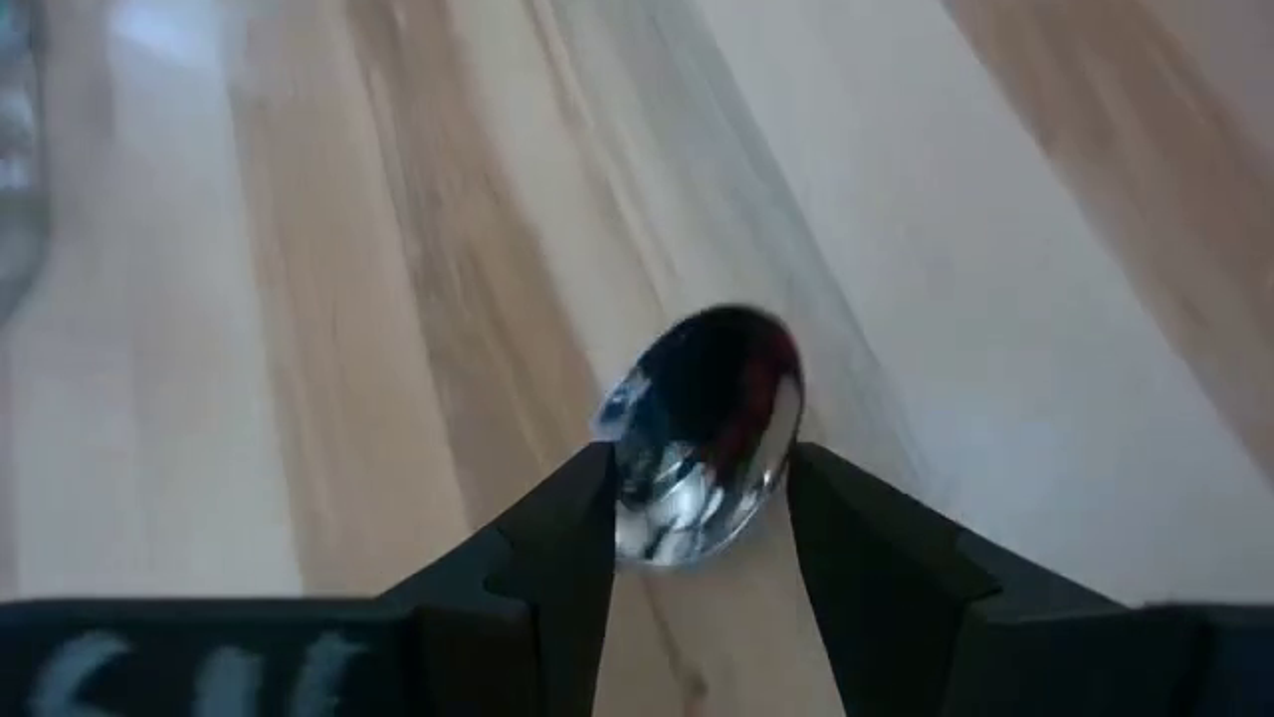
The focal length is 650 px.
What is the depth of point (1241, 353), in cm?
9.5
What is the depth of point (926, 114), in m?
0.117
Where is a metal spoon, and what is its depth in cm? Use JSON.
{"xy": [697, 417], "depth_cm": 9.9}
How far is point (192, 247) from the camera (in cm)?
16.1
